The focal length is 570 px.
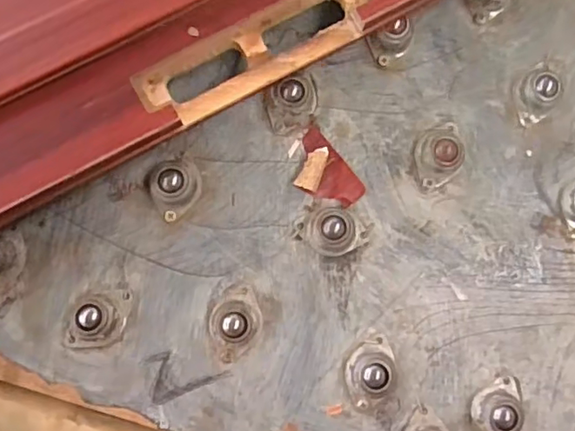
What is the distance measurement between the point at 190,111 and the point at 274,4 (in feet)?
0.263

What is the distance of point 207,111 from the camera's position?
0.339 meters

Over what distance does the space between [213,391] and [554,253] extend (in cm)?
22.7

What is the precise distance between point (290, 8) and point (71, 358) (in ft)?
0.797

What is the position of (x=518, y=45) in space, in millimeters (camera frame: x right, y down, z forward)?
(153, -113, 372)

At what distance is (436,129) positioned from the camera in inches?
14.30

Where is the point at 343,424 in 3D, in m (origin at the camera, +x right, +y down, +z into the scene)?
(0.033, 0.124, 0.339)

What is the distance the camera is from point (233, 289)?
349mm

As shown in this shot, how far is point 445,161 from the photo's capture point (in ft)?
1.133

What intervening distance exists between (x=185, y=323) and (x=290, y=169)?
0.113m

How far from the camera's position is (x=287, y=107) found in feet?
1.154

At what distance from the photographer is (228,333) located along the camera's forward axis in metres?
0.330

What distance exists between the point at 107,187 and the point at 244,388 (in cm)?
14.7

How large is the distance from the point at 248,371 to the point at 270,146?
0.452ft

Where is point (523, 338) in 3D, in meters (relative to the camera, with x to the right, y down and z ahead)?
(0.146, 0.076, 0.348)

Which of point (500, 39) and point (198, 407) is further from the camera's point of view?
point (500, 39)

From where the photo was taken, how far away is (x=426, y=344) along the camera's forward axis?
34.6cm

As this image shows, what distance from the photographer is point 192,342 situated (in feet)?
1.131

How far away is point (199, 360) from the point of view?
1.128 feet
